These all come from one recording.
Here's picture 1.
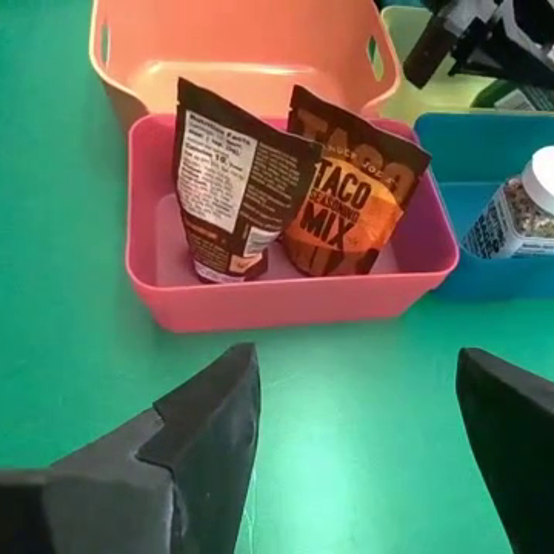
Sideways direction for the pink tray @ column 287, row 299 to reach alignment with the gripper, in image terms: right.
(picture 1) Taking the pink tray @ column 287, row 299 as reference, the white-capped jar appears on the right side in the photo.
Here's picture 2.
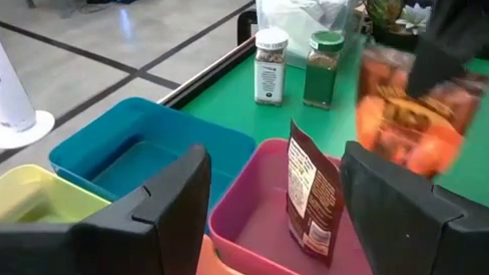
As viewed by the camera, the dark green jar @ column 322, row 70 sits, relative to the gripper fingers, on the right.
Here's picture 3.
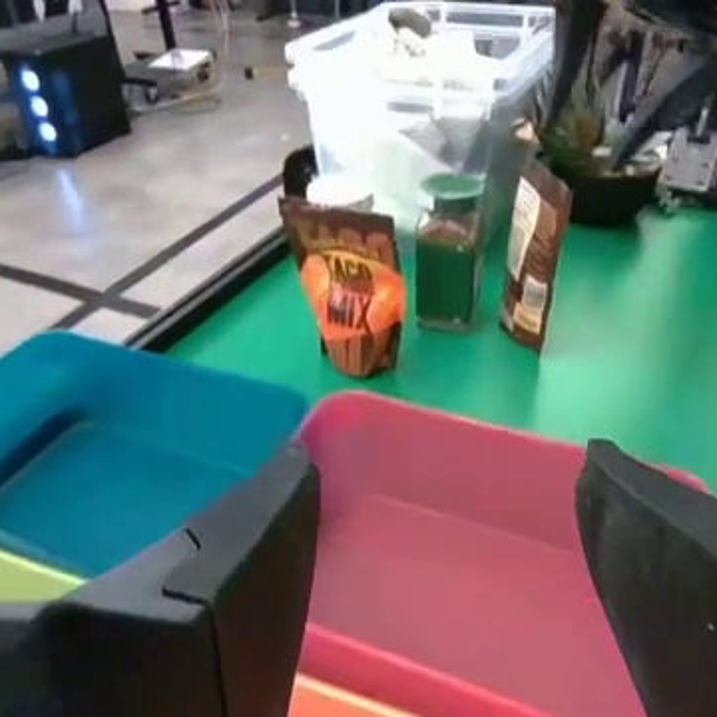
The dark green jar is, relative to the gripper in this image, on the right.
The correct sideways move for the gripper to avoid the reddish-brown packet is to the right.
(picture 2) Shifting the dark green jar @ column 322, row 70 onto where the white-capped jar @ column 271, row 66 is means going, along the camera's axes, 0.070m left, 0.007m up and 0.010m forward.
